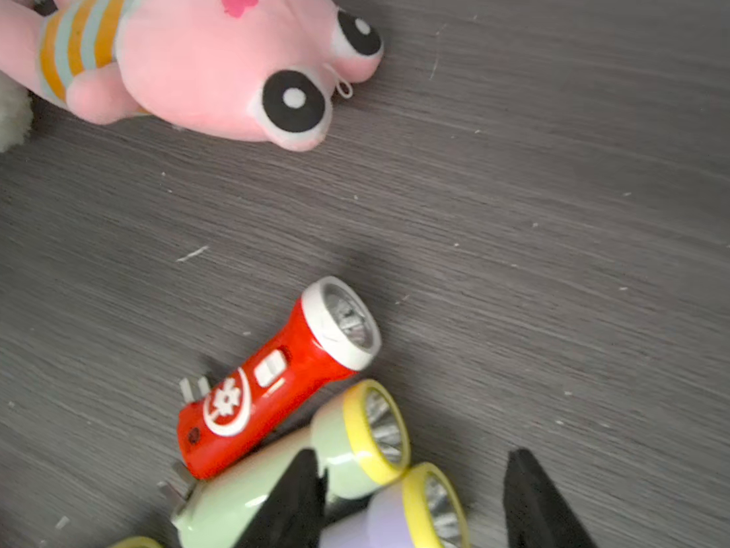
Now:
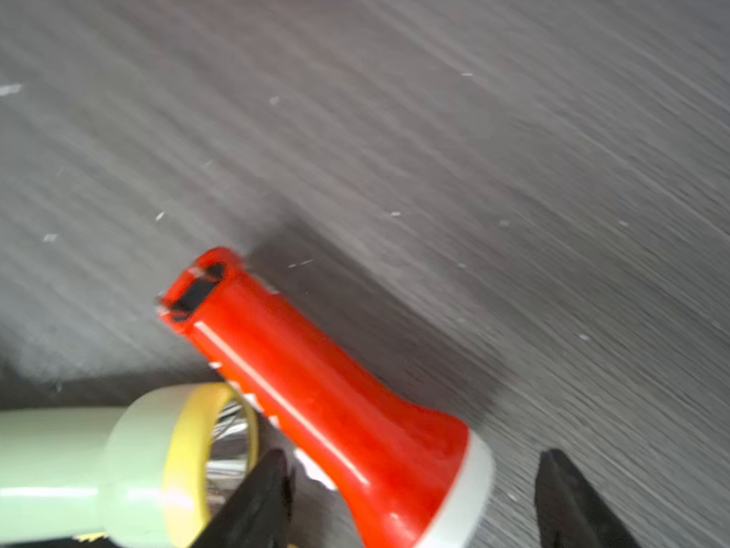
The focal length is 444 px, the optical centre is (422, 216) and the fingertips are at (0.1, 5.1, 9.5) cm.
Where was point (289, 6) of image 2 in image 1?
[348, 133]
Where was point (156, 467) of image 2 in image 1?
[344, 441]
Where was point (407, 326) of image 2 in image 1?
[487, 321]
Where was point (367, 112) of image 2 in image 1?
[417, 182]
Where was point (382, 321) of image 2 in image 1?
[469, 321]
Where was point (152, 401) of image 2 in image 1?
[324, 409]
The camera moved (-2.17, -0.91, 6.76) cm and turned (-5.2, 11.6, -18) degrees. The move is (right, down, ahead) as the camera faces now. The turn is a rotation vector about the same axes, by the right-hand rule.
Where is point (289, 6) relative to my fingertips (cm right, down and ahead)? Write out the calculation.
In image 1: (348, 133)
Lens distortion: small, but non-square pixels can throw off triangulation
Depth by eye ~ 18.5 cm
Right of the camera ~ -5.5 cm
Down from the camera ~ -8.2 cm
Offset = (right, down, depth) - fingertips = (-5.5, -8.2, 18.5) - (0.1, 5.1, 9.5) = (-5.6, -13.3, 9.0) cm
Between the fingers? no
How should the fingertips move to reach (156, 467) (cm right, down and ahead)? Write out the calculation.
In image 1: (344, 441)
Lens distortion: small
With the camera's turn undone = (344, 441) rotated by (5.2, -11.6, 18) degrees = (189, 357)
Disparity in y = 357 - 467 = -110 px
Pixels from centre = 357 - 216 = 141 px
Depth = (focal length * move down - pixels from centre * move ahead) / disparity = (444 * (-0.91) - 141 * 6.76) / (-110) = (-404.04 - 953.16) / (-110) = -1357.2 / (-110) = 12.3 cm
Right of the camera ~ -7.3 cm
Down from the camera ~ 6.4 cm
Offset = (right, down, depth) - fingertips = (-7.3, 6.4, 12.3) - (0.1, 5.1, 9.5) = (-7.4, 1.3, 2.8) cm
Between the fingers? no
